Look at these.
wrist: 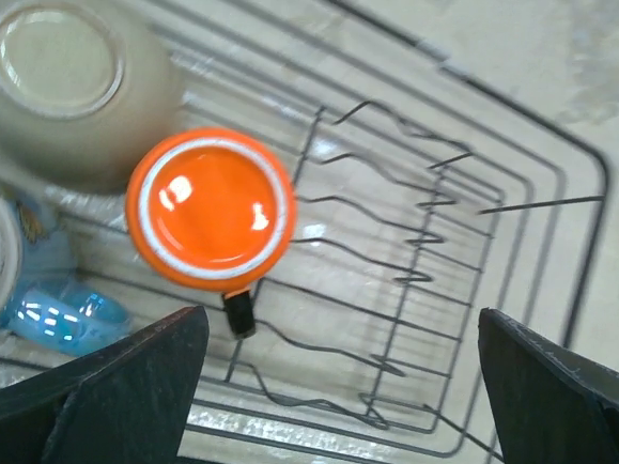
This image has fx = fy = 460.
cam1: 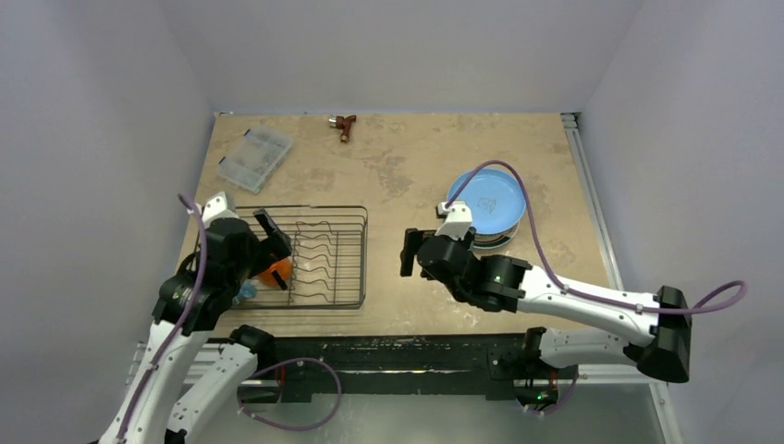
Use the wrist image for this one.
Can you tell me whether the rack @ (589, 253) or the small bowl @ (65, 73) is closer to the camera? The small bowl is closer to the camera.
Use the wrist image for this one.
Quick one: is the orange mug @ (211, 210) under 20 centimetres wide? yes
